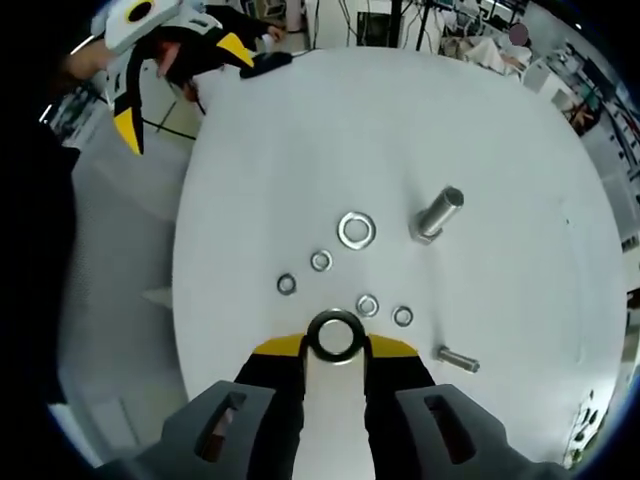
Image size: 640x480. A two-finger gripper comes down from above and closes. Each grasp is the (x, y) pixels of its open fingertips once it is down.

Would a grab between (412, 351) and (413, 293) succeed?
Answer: No

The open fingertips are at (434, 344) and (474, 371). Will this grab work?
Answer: Yes

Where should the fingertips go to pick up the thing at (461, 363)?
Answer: [[453, 382], [456, 336]]

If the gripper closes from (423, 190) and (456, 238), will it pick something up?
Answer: Yes

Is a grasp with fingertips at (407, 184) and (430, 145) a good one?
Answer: No

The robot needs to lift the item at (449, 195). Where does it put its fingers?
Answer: [[419, 197], [454, 234]]

